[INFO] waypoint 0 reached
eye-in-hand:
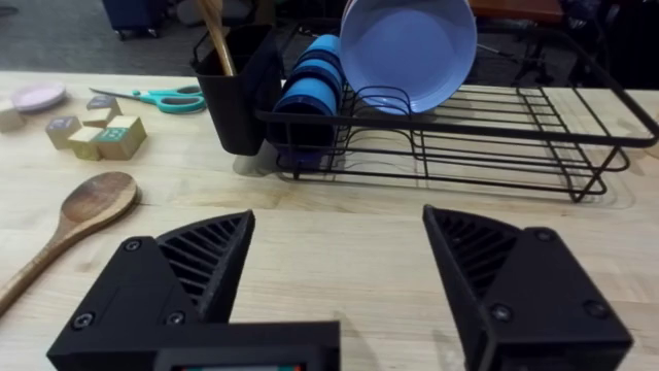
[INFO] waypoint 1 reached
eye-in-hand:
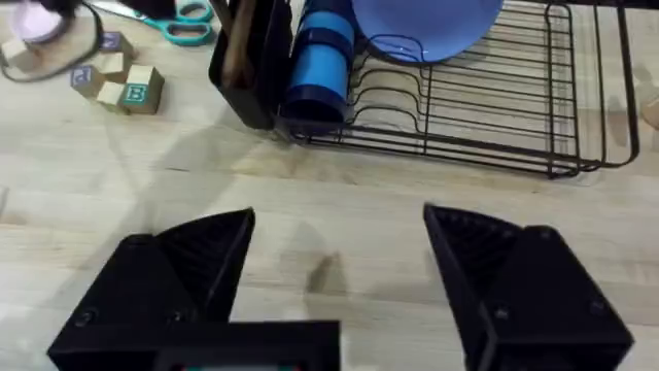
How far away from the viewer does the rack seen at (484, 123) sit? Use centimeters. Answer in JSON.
{"answer_cm": 50.2}
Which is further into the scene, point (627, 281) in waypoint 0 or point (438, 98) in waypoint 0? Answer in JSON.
{"answer": "point (438, 98) in waypoint 0"}
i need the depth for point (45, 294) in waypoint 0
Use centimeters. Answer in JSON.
{"answer_cm": 32.7}
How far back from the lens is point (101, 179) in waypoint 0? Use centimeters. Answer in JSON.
{"answer_cm": 41.9}
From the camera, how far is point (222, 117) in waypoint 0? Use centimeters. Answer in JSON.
{"answer_cm": 39.1}
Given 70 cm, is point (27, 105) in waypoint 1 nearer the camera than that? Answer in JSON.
{"answer": true}
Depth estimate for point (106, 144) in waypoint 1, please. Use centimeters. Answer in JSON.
{"answer_cm": 50.3}
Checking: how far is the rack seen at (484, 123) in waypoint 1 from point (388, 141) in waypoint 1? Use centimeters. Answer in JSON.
{"answer_cm": 13.2}
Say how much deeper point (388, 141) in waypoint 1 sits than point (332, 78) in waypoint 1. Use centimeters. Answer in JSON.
{"answer_cm": 6.6}
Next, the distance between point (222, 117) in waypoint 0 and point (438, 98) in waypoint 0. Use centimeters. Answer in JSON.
{"answer_cm": 28.5}
